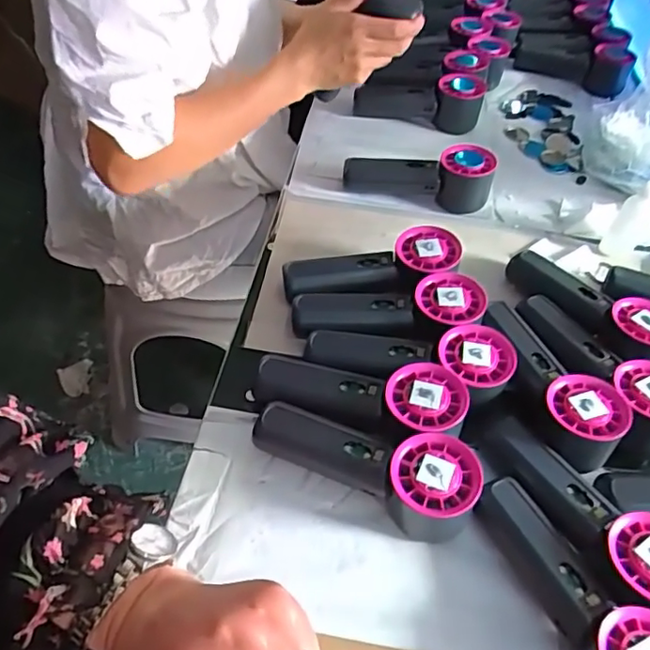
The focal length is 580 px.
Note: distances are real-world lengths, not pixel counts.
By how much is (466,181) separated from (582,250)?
13.9cm

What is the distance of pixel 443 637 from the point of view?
0.35 meters

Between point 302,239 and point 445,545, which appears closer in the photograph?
point 445,545

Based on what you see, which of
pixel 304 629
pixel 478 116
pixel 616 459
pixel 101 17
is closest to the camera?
pixel 304 629

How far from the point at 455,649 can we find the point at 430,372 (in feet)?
0.58

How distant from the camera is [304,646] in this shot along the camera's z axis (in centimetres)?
27.1

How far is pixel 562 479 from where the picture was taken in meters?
0.40

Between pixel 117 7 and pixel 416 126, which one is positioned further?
pixel 416 126

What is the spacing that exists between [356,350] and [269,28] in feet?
1.61

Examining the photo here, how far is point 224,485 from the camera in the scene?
40.8cm

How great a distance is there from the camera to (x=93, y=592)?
290mm

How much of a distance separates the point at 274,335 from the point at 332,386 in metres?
0.10

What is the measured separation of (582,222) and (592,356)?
21.6 centimetres

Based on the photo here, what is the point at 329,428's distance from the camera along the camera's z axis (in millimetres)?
405

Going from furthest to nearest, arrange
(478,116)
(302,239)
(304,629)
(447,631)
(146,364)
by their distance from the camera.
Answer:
(146,364), (478,116), (302,239), (447,631), (304,629)

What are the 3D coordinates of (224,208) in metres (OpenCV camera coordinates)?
(-0.132, -0.154, 0.761)

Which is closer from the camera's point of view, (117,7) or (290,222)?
(117,7)

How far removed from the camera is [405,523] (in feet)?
1.30

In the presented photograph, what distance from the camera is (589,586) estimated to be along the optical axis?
1.138 ft

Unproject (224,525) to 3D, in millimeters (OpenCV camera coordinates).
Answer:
(-68, 134, 387)

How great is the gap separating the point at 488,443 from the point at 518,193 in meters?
0.35

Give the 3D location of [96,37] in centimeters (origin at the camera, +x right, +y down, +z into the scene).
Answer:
(-19.6, -24.6, 49.4)

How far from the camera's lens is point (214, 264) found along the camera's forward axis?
77.2 cm
